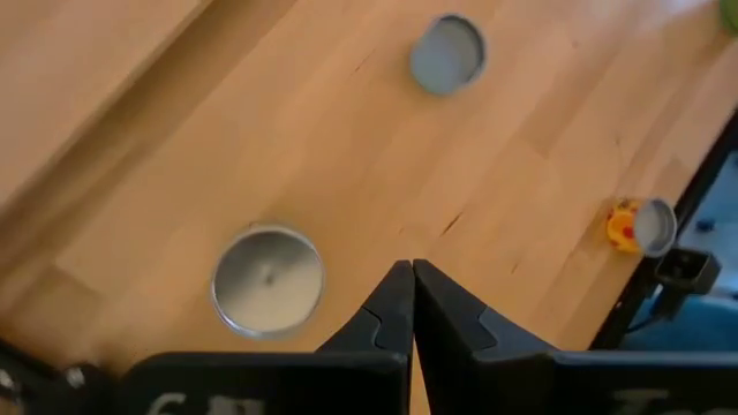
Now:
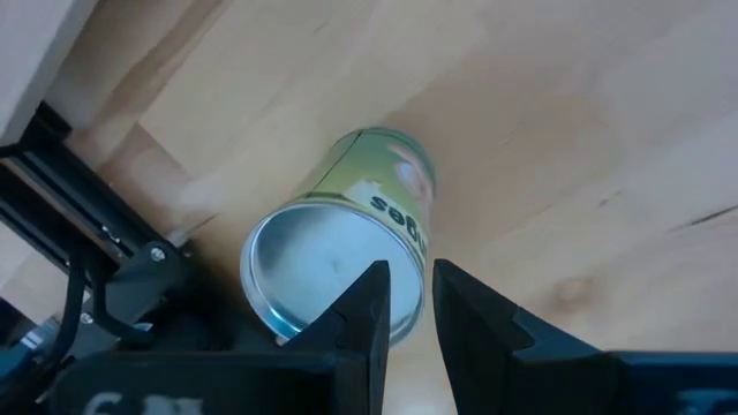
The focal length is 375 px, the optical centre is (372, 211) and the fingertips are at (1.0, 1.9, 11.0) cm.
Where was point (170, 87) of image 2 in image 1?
[88, 228]
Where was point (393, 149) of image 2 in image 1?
[280, 228]
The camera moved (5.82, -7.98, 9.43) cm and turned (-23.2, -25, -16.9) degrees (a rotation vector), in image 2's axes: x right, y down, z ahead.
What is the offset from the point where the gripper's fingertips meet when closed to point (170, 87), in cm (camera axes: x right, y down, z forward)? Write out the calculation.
In image 1: (88, 228)
Lens distortion: small
Corrected for the turn = (88, 228) rotated by (23.2, 25, 16.9) degrees = (304, 27)
Parallax in x = 304 - 170 = 134 px
Pixels from centre = 304 - 372 = -68 px
Depth = (focal length * move right - pixels from centre * move ahead) / parallax = (375 * 5.82 - (-68) * 9.43) / 134 = (2182.5 - (-641.24)) / 134 = 2823.74 / 134 = 21.1 cm
Right of the camera: about -11.6 cm
Down from the camera: about -7.1 cm
From the fingertips = (right, down, depth) - fingertips = (-11.6, -7.1, 21.1) - (1.0, 1.9, 11.0) = (-12.6, -9.0, 10.1) cm
Would closing now pinch that exact spot? no
